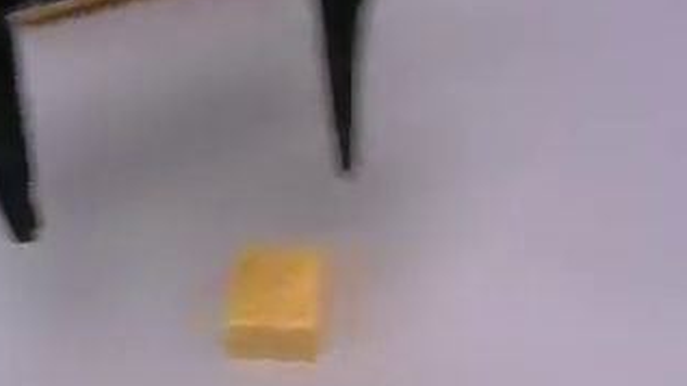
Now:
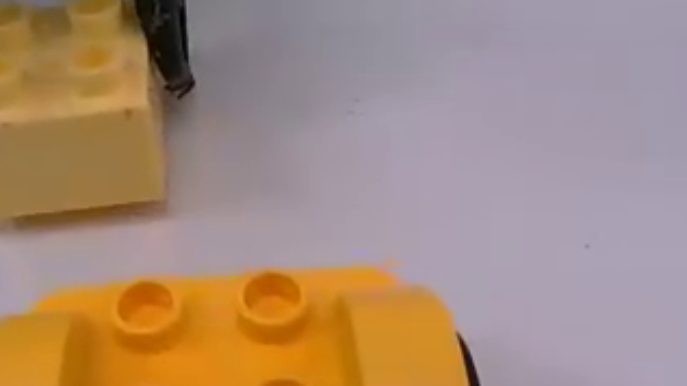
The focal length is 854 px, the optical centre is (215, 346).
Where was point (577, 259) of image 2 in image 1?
[553, 385]
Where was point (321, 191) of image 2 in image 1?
[417, 355]
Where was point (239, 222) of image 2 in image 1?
[376, 375]
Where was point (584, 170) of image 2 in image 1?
[555, 333]
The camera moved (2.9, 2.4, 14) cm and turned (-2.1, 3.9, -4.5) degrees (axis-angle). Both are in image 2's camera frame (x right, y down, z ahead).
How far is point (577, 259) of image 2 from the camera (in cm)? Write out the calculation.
Match in image 1: (553, 385)
Lens distortion: small
Without the rotation = (553, 385) rotated by (2.1, -3.9, 4.5) degrees = (484, 377)
Parallax in y = 377 − 259 = 118 px
Pixels from centre = 377 − 346 = 31 px
Depth = (focal length × move down − pixels from centre × move ahead) ÷ parallax = (854 × 2.4 − 31 × 14) ÷ 118 = (2049.6 − 434) ÷ 118 = 1615.6 ÷ 118 = 13.7 cm
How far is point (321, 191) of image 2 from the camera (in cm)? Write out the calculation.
Match in image 1: (417, 355)
Lens distortion: small
Without the rotation = (417, 355) rotated by (2.1, -3.9, 4.5) degrees = (356, 337)
Parallax in y = 337 − 191 = 146 px
Pixels from centre = 337 − 346 = -9 px
Depth = (focal length × move down − pixels from centre × move ahead) ÷ parallax = (854 × 2.4 − (-9) × 14) ÷ 146 = (2049.6 − (-126)) ÷ 146 = 2175.6 ÷ 146 = 14.9 cm
